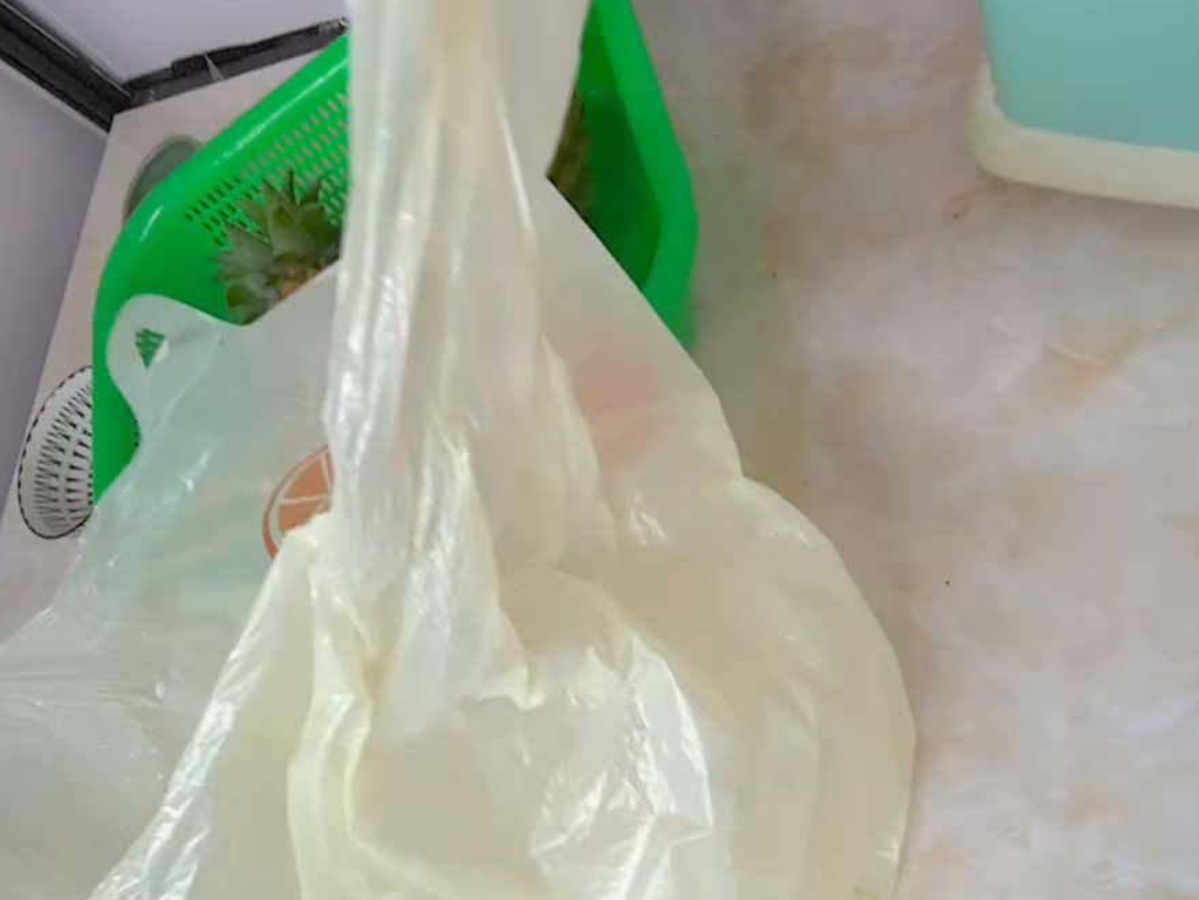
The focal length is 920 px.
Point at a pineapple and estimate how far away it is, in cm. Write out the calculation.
Position in the image: (272, 257)
Endpoints: (223, 281), (327, 203)
Size in the image = √((327 - 223)² + (281 - 203)²) = 130 px
Actual size ≈ 7.9 cm
Depth = focal length × actual size / size in the image = 920 × 7.9 / 130 = 55.9 cm
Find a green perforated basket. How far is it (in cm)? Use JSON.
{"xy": [290, 131], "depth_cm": 54.8}
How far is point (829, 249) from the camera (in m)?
0.452
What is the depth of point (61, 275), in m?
0.840
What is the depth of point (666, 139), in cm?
39.8
